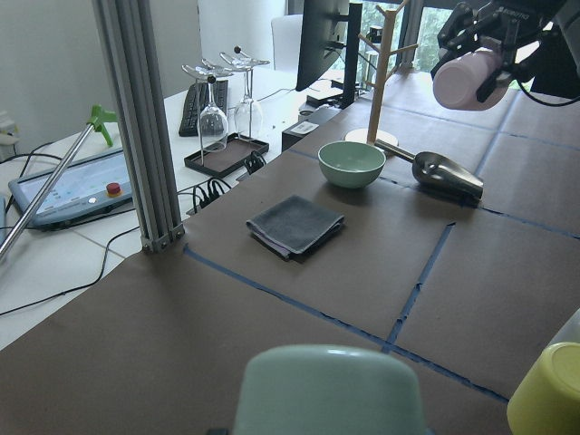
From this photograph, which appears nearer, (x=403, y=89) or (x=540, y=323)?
(x=540, y=323)

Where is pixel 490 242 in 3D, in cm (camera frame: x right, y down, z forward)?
(33.9, 3.8, 71.4)

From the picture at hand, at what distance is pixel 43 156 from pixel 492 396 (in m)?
1.182

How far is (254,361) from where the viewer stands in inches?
5.86

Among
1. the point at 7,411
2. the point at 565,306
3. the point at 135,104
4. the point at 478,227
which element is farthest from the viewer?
the point at 478,227

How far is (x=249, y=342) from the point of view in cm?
53.4

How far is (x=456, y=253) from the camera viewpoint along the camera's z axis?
27.06 inches

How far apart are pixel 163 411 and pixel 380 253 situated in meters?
0.395

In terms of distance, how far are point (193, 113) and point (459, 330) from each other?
3.637ft

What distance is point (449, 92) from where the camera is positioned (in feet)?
1.606

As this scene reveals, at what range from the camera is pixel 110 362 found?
0.505 metres

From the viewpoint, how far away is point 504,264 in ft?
2.191

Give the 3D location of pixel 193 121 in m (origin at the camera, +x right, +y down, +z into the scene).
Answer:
(-0.305, -0.309, 1.327)

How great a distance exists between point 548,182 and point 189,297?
772 mm

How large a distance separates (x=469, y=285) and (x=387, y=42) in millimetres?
539

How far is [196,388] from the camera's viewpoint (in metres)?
0.479

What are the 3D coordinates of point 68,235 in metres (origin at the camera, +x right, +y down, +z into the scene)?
(-0.463, 0.032, 0.878)

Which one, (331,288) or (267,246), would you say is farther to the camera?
(267,246)

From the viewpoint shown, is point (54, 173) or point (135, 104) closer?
point (135, 104)

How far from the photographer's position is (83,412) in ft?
1.483

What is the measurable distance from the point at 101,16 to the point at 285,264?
1.338 feet

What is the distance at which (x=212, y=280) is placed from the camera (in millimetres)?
624

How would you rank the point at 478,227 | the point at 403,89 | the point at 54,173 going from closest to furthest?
the point at 478,227 < the point at 54,173 < the point at 403,89
